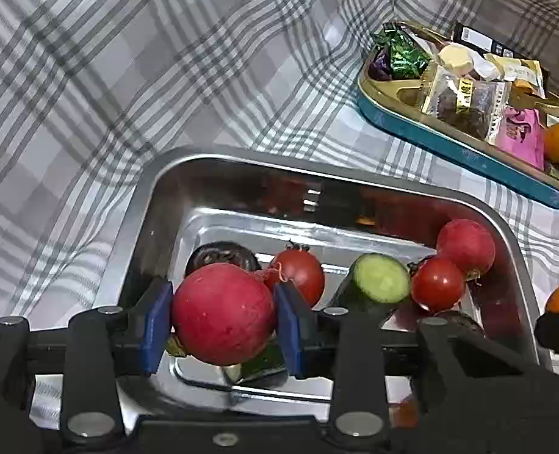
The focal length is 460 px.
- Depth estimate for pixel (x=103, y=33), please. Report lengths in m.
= 0.23
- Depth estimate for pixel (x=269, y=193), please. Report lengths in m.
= 0.29
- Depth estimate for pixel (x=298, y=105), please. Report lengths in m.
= 0.38
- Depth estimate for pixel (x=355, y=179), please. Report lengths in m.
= 0.29
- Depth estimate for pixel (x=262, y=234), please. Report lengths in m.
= 0.29
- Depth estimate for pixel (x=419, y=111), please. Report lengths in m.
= 0.38
